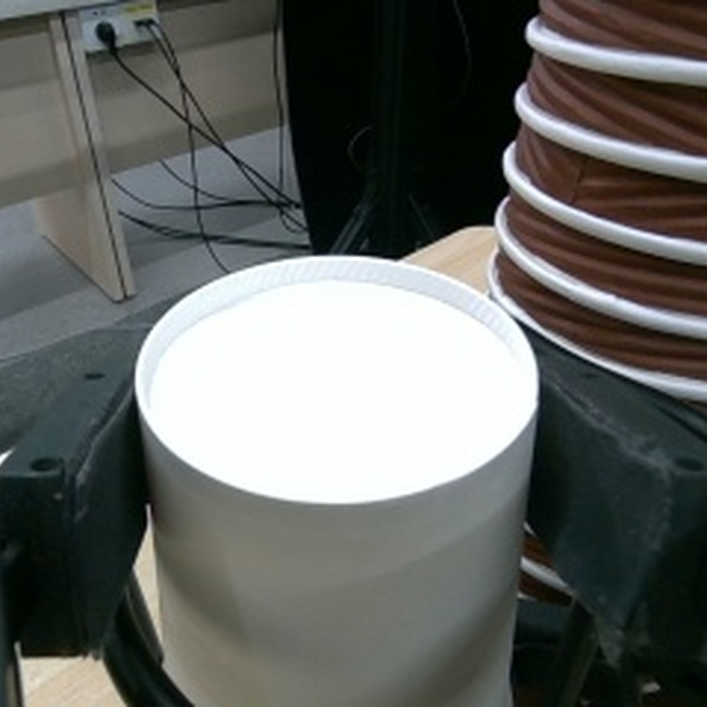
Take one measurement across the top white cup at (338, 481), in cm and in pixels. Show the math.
Actual span ≈ 4.9 cm
Edges: (148, 481), (525, 481)
Span in pixels = 525 − 148 = 377 px
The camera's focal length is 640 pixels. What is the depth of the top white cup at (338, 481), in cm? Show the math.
Depth = focal length × actual span / span in pixels = 640 × 4.9 / 377 = 8.3 cm
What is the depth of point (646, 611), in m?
0.072
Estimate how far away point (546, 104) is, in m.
0.126
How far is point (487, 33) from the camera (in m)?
1.180
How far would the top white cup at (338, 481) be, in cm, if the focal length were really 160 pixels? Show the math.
Depth = focal length × actual span / span in pixels = 160 × 4.9 / 377 = 2.1 cm
